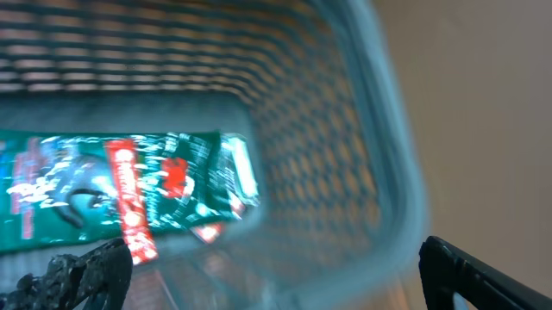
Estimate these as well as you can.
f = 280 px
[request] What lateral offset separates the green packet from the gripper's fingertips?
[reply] 9.8 inches left
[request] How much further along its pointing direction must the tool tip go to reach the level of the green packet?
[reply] approximately 7.9 inches
